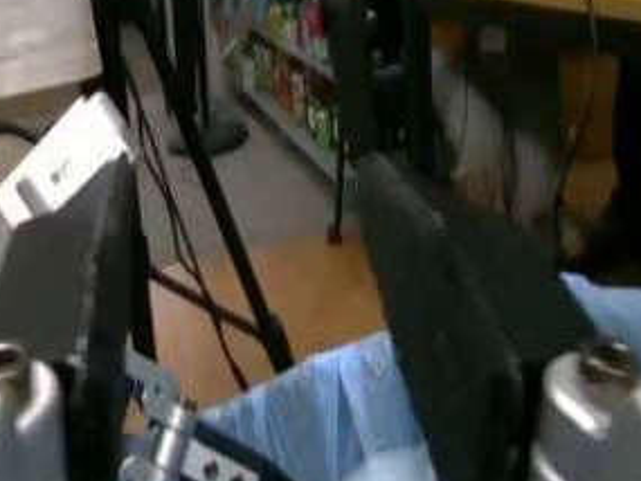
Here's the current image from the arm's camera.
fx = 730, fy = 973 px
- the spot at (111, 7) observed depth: 0.850 m
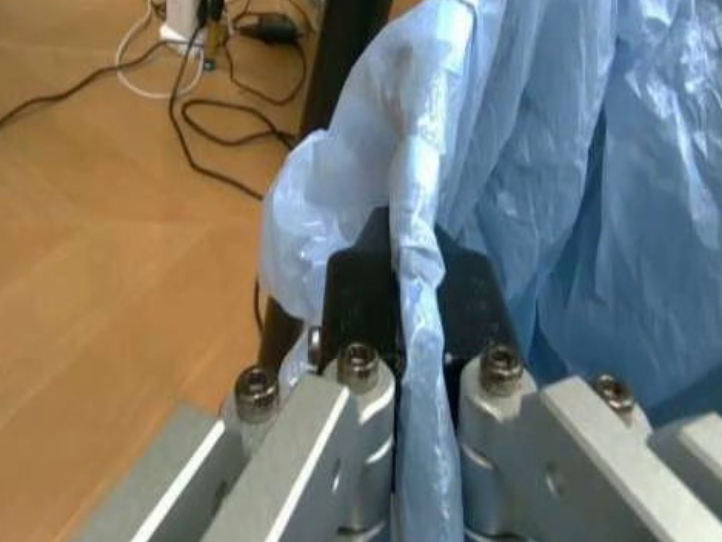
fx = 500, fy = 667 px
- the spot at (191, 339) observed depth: 0.760 m
